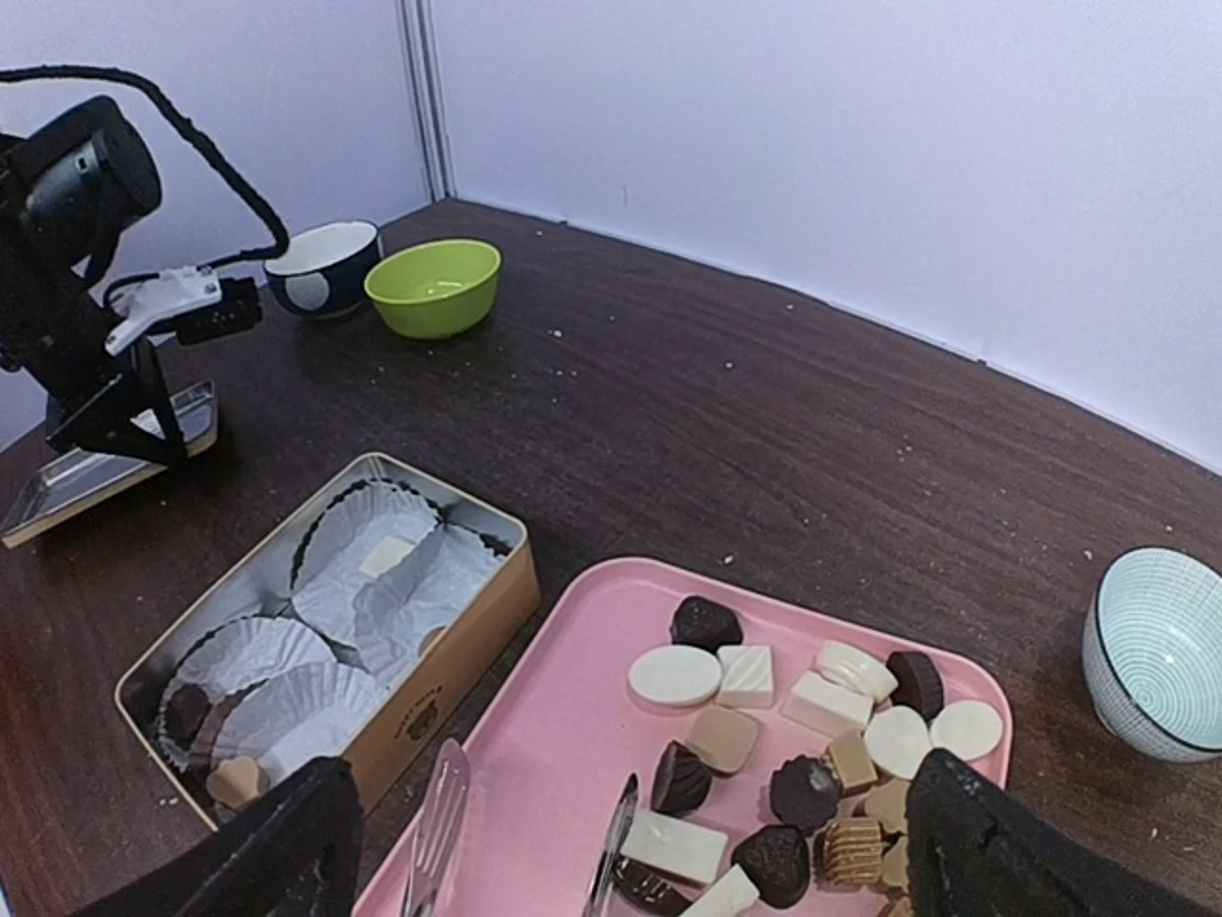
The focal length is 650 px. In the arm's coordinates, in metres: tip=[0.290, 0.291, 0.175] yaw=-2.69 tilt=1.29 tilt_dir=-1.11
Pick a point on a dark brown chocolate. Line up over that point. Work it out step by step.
Dark brown chocolate: at (680, 778)
Where the gripper would land: below the picture
Offset right in the picture ≈ 0.014 m
Offset up in the picture ≈ 0.057 m
Picture right, in the arm's axes = (cos(yaw), sin(yaw)) = (cos(-2.69), sin(-2.69)) = (-0.900, -0.436)
Picture up, in the arm's axes = (-sin(yaw), cos(yaw)) = (0.436, -0.900)
Move = offset right · picture right + offset up · picture up = 0.014 · (-0.900, -0.436) + 0.057 · (0.436, -0.900) = (0.012, -0.057) m
Target = tip + move = (0.290, 0.291) + (0.012, -0.057) = (0.302, 0.234) m
Length of the move = √(0.012² + (-0.057)²) = 0.058 m
Lined up before moving (within 0.02 m)? 0.058 ≥ 0.02, so no
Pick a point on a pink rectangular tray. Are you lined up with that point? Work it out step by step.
Pink rectangular tray: at (562, 736)
Where the gripper would land: below the picture
Offset right in the picture ≈ -0.035 m
Offset up in the picture ≈ 0.087 m
Picture right, in the arm's axes = (cos(yaw), sin(yaw)) = (cos(-2.69), sin(-2.69)) = (-0.900, -0.436)
Picture up, in the arm's axes = (-sin(yaw), cos(yaw)) = (0.436, -0.900)
Move = offset right · picture right + offset up · picture up = -0.035 · (-0.900, -0.436) + 0.087 · (0.436, -0.900) = (0.069, -0.063) m
Target = tip + move = (0.290, 0.291) + (0.069, -0.063) = (0.359, 0.228) m
Length of the move = √(0.069² + (-0.063)²) = 0.093 m
Lined up (within 0.02 m)? 0.093 ≥ 0.02, so no
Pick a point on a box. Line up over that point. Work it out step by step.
Box: at (472, 640)
Where the gripper would land: below the picture
Offset right in the picture ≈ -0.072 m
Offset up in the picture ≈ 0.117 m
Picture right, in the arm's axes = (cos(yaw), sin(yaw)) = (cos(-2.69), sin(-2.69)) = (-0.900, -0.436)
Picture up, in the arm's axes = (-sin(yaw), cos(yaw)) = (0.436, -0.900)
Move = offset right · picture right + offset up · picture up = -0.072 · (-0.900, -0.436) + 0.117 · (0.436, -0.900) = (0.116, -0.074) m
Target = tip + move = (0.290, 0.291) + (0.116, -0.074) = (0.406, 0.217) m
Length of the move = √(0.116² + (-0.074)²) = 0.138 m
Lined up before moving (within 0.02 m)? 0.138 ≥ 0.02, so no
